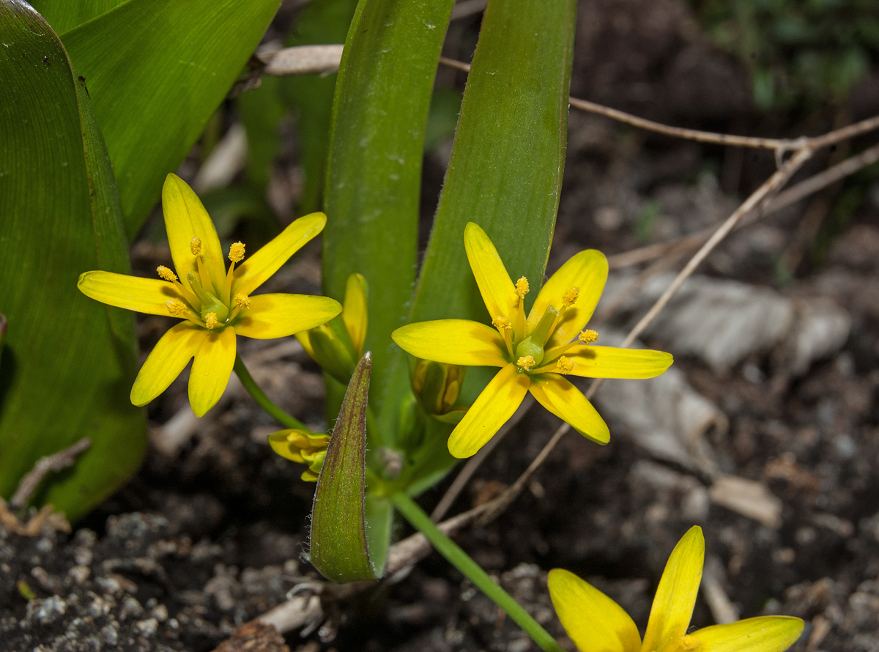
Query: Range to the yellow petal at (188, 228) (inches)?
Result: About 3.4 in
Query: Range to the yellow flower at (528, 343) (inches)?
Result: About 3.4 in
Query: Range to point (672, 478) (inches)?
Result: About 5.0 in
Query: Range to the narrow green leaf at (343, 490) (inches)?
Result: About 3.0 in
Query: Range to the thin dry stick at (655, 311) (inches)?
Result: About 4.0 in
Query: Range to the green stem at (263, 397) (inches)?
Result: About 3.5 in
